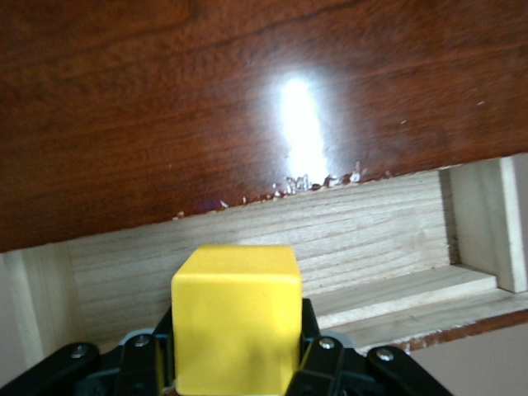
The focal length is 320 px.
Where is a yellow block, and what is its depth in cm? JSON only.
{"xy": [237, 294], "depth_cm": 12.0}
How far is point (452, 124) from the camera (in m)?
0.169
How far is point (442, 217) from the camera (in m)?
0.268
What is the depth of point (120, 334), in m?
0.232
